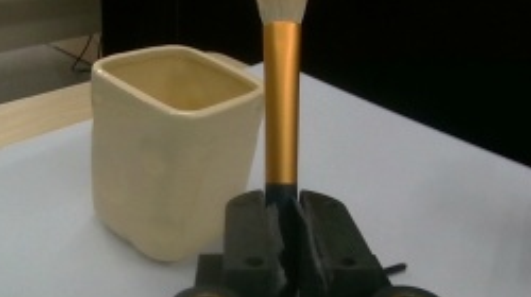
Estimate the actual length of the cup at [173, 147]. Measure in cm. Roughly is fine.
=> 14 centimeters
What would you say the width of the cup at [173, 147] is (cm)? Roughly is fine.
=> 10 centimeters
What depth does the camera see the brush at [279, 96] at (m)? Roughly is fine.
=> 0.09 meters
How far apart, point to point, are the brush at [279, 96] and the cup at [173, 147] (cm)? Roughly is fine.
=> 16 centimeters
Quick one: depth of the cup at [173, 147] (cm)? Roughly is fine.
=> 24 centimeters
